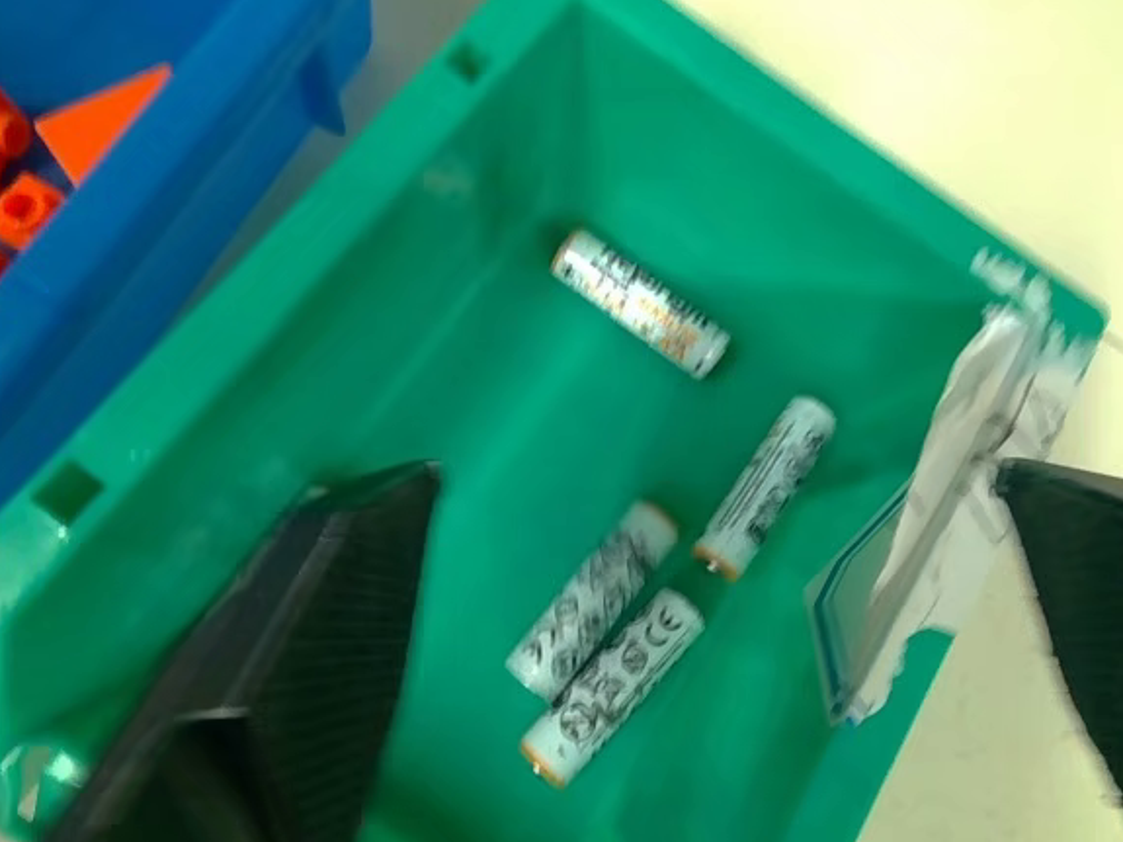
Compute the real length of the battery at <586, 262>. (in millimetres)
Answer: I make the battery at <586, 262> about 53 millimetres.
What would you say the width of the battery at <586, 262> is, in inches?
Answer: roughly 0.6 inches
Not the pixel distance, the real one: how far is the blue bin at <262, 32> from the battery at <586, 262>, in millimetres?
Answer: Around 95 millimetres, point to point.
